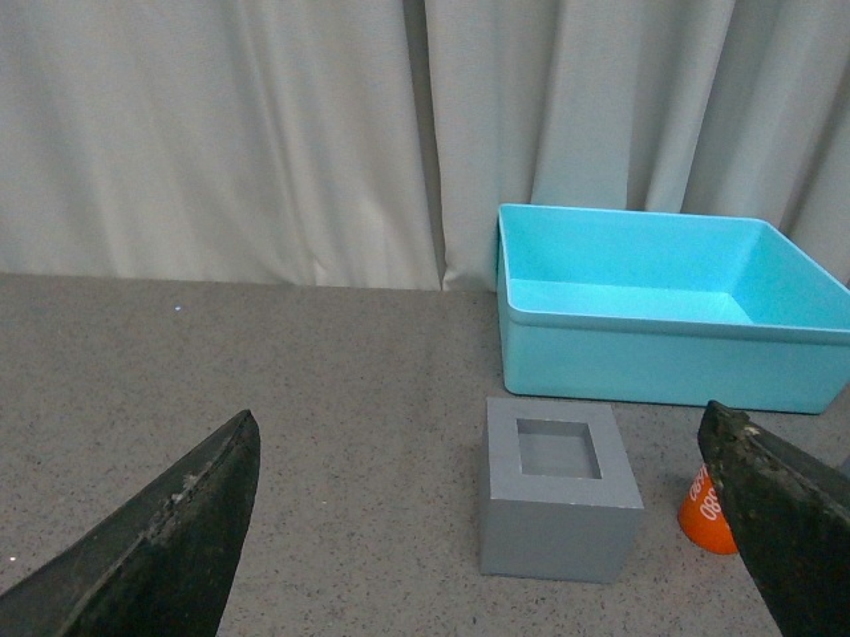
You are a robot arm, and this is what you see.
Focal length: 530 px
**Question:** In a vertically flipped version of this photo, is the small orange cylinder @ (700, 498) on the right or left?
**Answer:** right

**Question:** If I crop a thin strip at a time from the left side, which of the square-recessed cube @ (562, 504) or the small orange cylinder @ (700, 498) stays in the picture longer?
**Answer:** the small orange cylinder

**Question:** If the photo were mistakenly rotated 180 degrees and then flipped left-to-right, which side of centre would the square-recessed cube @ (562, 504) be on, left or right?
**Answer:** right

